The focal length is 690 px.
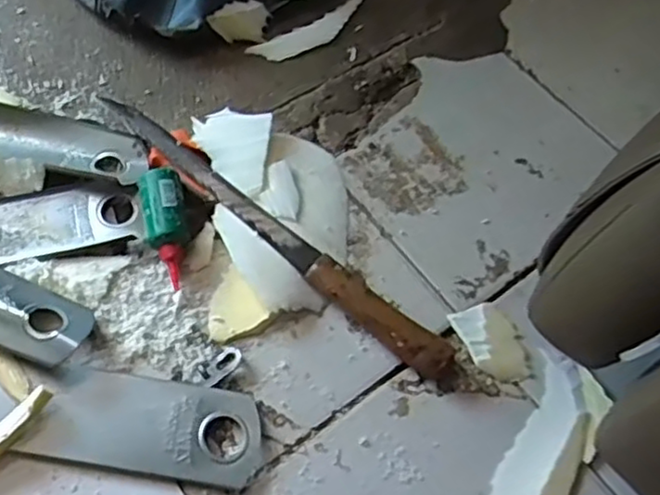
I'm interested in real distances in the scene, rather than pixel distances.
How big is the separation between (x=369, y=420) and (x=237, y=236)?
19.6 cm

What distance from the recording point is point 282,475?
1.941 feet

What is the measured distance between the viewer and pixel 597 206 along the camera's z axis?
535mm

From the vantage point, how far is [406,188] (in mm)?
738

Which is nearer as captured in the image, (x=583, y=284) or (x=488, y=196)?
(x=583, y=284)

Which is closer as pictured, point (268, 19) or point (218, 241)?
point (218, 241)

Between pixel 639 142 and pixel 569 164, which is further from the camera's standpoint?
pixel 569 164

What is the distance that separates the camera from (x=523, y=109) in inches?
32.17

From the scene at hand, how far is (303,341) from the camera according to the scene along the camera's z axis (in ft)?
2.118

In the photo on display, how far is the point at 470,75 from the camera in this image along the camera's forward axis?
809 mm

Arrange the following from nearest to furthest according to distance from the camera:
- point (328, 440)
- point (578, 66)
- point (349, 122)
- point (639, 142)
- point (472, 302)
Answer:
point (639, 142)
point (328, 440)
point (472, 302)
point (349, 122)
point (578, 66)

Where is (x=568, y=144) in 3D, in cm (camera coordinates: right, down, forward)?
(25.8, -11.8, 80.4)

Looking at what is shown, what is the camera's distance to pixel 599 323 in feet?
1.853

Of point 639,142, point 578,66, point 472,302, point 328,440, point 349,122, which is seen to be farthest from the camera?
point 578,66

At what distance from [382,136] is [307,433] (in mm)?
324

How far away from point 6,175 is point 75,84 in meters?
0.143

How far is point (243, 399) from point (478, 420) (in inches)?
8.11

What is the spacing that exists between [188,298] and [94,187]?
149 mm

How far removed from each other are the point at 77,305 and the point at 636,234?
43.7cm

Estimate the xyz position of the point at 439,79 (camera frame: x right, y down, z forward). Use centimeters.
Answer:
(12.4, -19.4, 80.1)

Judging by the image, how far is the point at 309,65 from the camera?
80.4cm

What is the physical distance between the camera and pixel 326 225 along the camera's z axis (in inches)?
27.26

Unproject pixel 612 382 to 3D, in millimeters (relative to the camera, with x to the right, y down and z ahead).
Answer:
(241, 113, 678)
